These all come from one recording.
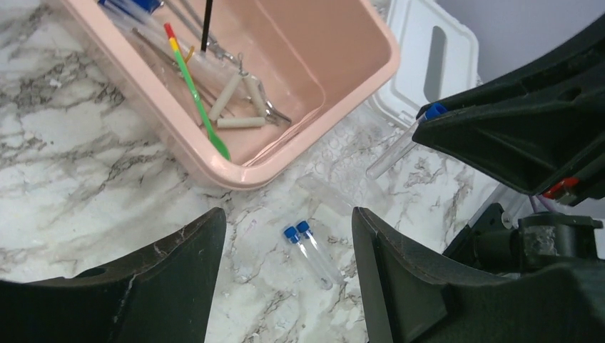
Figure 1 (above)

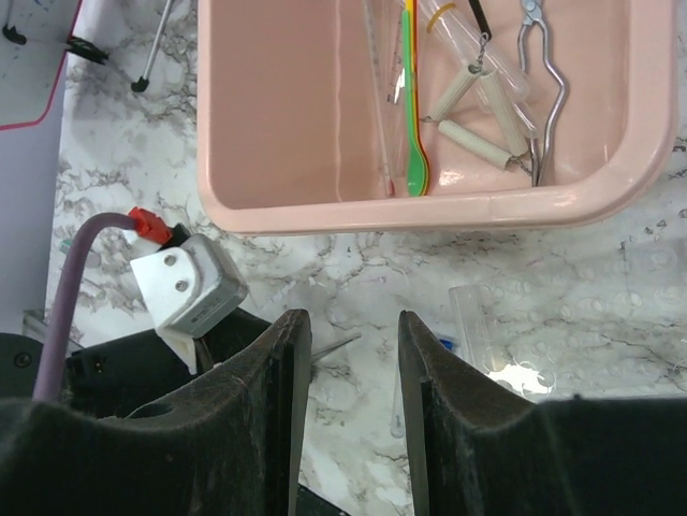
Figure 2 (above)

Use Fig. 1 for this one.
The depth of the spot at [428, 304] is six centimetres.
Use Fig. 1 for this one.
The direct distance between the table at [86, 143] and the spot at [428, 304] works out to thirty-one centimetres.
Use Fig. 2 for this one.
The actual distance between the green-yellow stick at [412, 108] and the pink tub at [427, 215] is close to seventeen centimetres.
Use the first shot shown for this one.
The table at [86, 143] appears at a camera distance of twenty-eight centimetres.
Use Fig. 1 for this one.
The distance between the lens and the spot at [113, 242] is twenty-seven centimetres.
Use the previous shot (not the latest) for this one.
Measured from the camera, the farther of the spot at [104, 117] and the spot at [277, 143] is the spot at [277, 143].
